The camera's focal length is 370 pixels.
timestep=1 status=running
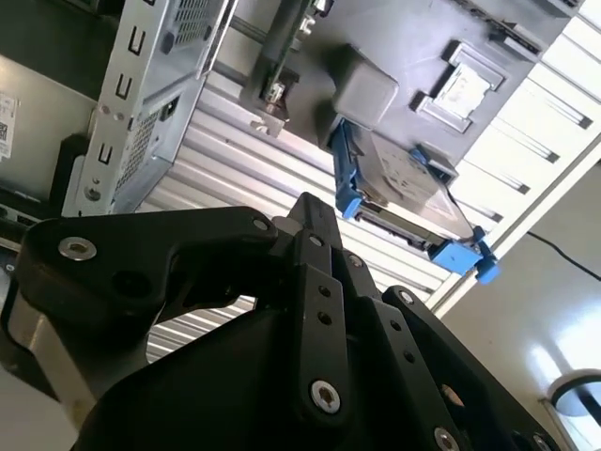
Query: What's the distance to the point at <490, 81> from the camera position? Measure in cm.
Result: ~32 centimetres
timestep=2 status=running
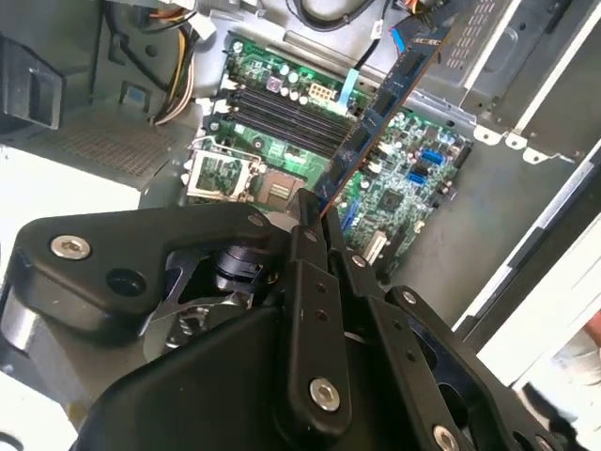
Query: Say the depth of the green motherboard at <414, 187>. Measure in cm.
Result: ~38 centimetres
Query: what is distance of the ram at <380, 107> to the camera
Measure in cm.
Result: ~14 centimetres
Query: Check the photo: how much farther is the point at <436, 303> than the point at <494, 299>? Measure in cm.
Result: ~9 centimetres
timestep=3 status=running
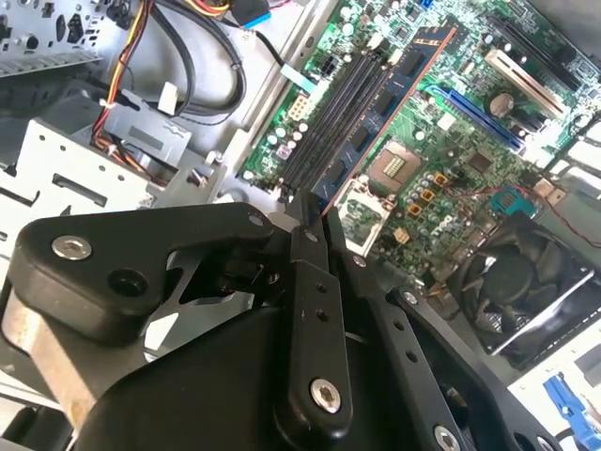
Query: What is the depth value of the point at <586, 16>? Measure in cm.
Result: ~25 centimetres
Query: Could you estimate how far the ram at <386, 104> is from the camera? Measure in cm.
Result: ~15 centimetres
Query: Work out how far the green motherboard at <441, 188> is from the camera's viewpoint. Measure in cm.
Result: ~36 centimetres
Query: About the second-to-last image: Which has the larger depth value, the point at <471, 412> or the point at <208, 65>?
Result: the point at <208, 65>
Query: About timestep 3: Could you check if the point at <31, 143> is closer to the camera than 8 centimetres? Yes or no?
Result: no
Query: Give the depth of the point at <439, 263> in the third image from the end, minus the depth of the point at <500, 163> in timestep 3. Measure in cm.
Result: -10 centimetres
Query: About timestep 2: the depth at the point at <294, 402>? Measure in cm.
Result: ~6 centimetres
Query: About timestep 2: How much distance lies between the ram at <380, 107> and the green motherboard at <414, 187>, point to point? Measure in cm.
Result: ~25 centimetres
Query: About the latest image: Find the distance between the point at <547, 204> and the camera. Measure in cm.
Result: ~33 centimetres
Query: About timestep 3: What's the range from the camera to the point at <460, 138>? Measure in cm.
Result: ~33 centimetres
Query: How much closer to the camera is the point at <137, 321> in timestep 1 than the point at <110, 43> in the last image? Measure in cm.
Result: 23 centimetres
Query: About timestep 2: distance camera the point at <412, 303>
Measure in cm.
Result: ~11 centimetres
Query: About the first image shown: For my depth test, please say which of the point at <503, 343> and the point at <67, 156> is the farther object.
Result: the point at <503, 343>
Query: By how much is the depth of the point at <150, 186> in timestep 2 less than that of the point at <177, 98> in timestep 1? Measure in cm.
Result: 7 centimetres
